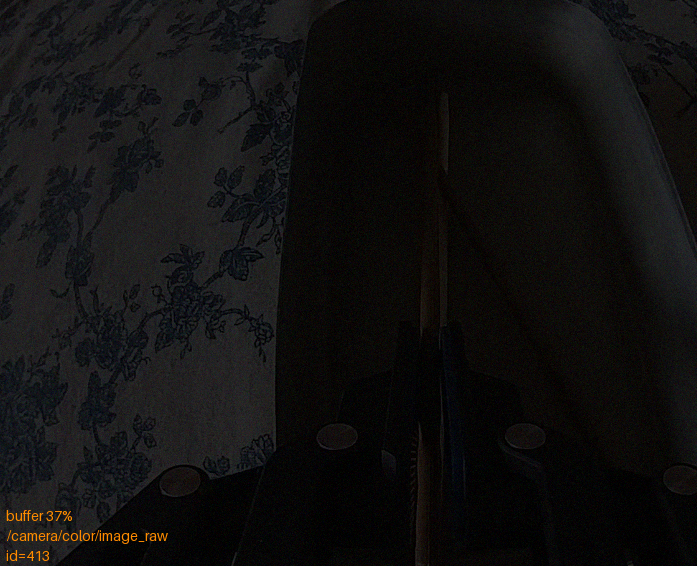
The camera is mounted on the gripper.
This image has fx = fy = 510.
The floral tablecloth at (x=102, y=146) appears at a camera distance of 24 centimetres.
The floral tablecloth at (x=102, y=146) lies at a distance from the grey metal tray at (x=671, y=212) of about 26 centimetres.
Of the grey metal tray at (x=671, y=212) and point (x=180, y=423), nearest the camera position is the grey metal tray at (x=671, y=212).
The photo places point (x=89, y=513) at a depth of 16 centimetres.
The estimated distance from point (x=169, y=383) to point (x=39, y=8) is 36 centimetres.
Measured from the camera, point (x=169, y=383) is 18 centimetres away.
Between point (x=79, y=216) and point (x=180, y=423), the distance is 12 centimetres.
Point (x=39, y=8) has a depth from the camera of 33 centimetres.
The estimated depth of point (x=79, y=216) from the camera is 22 centimetres.
